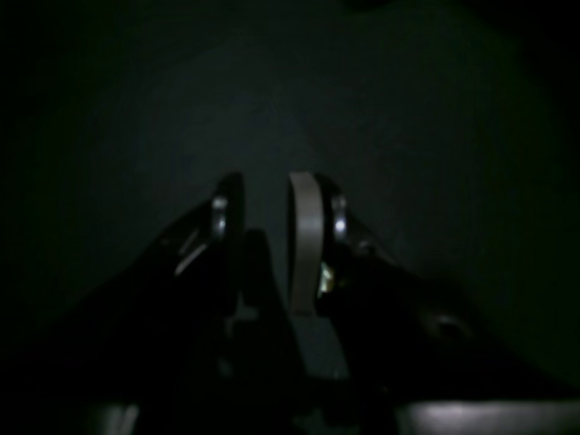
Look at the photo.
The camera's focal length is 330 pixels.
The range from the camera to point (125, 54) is 25cm.
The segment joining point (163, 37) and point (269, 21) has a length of 9cm.
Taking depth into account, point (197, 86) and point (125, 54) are 7cm apart.
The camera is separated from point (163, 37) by 26cm.
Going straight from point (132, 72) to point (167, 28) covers 5cm.
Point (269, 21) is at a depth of 26cm.
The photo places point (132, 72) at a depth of 25cm.
